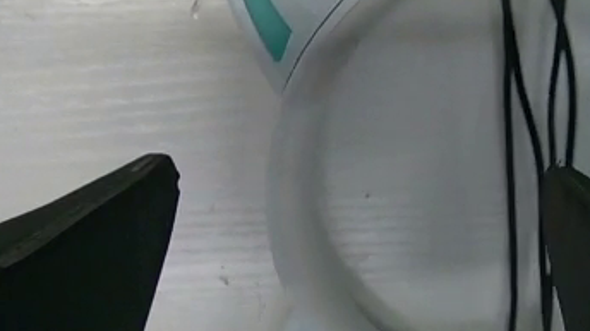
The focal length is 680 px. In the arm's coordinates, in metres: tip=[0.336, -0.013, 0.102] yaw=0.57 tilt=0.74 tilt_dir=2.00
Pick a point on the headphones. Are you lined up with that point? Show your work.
Headphones: pixel (301, 146)
Where the gripper would land if it went straight down: (335, 113)
Offset right in the picture ≈ -0.011 m
Offset up in the picture ≈ -0.012 m
Picture right, in the arm's axes = (cos(yaw), sin(yaw)) = (cos(0.57), sin(0.57)) = (0.842, 0.540)
Picture up, in the arm's axes = (-sin(yaw), cos(yaw)) = (-0.540, 0.842)
Move = offset right · picture right + offset up · picture up = -0.011 · (0.842, 0.540) + (-0.012) · (-0.540, 0.842) = (-0.003, -0.016) m
New position = tip + move = (0.336, -0.013) + (-0.003, -0.016) = (0.333, -0.029) m
Distance to move = √((-0.003)² + (-0.016)²) = 0.016 m
Lined up (within 0.02 m)? 0.016 < 0.02, so yes
